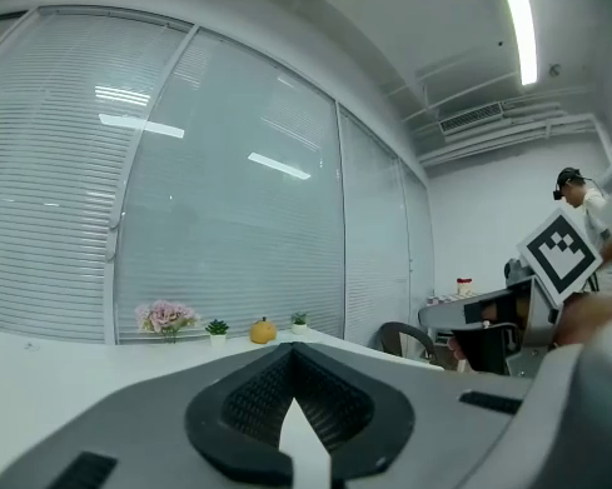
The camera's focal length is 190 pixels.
> Tell me if point column 427, row 208 is nearer to the camera than 110 centimetres.
No.
> Camera-to-point column 179, row 171 range?
56.8 centimetres.
> Is point column 348, row 145 nearer to the camera than point column 137, row 372, or the other way round?
Point column 137, row 372.
